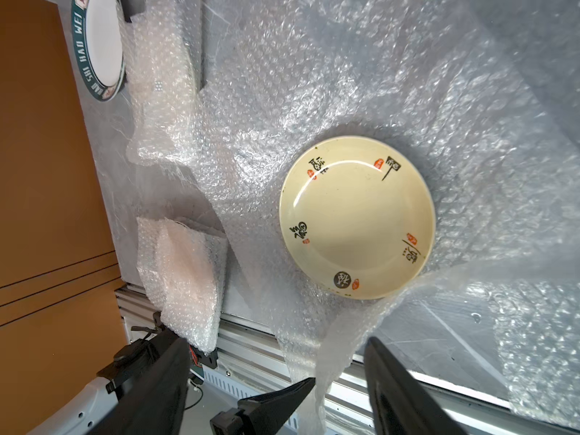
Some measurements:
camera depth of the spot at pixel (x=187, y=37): 29.6 cm.
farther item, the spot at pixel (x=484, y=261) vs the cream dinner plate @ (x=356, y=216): The cream dinner plate @ (x=356, y=216).
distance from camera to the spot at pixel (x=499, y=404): 22.9 cm.
